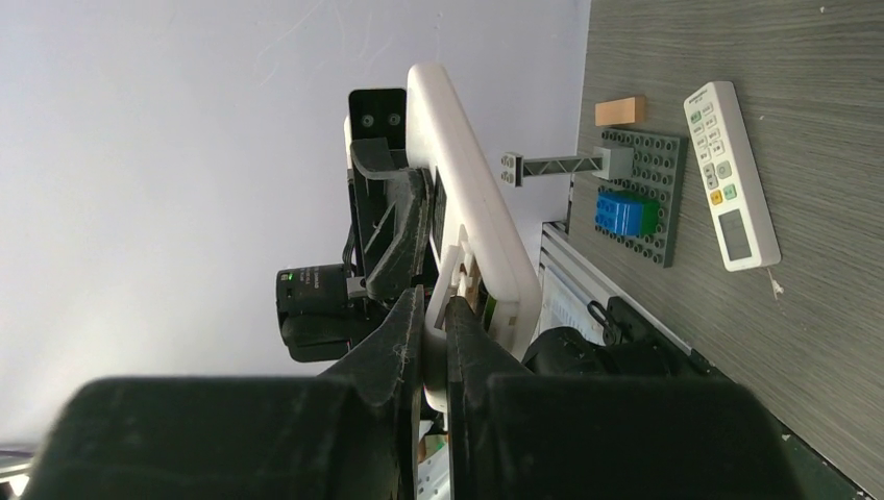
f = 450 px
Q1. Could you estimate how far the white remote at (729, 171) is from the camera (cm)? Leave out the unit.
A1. 34.5

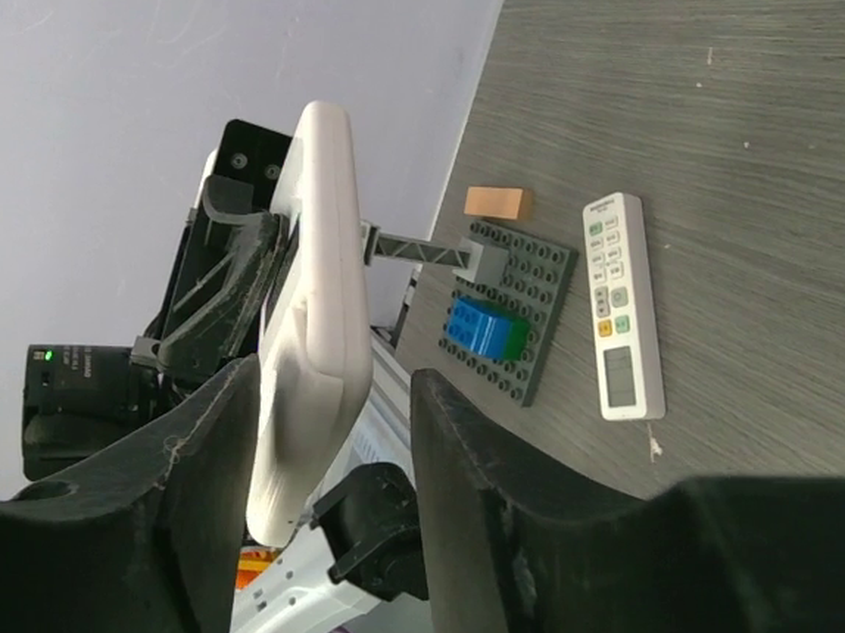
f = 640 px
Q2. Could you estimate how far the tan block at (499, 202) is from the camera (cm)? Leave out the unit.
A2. 53.9

